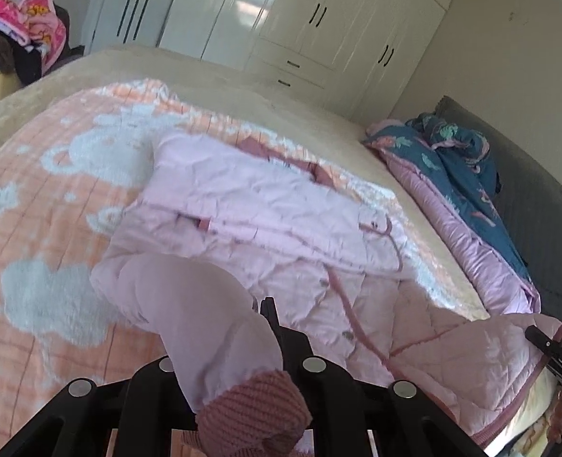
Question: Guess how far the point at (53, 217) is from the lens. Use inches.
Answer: It's roughly 11.0 in from the lens.

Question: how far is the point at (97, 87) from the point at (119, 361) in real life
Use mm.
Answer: Somewhere around 715 mm.

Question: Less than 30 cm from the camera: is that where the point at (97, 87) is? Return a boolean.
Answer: False

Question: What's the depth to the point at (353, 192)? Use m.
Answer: Maybe 0.799 m.

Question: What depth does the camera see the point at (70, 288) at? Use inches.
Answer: I'd estimate 9.3 in.

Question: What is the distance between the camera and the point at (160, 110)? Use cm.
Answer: That's 64.2 cm.

